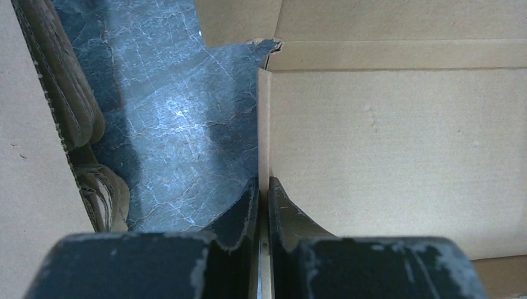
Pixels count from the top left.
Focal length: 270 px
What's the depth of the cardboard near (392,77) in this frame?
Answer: 5.7 inches.
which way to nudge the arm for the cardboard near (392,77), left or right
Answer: Right.
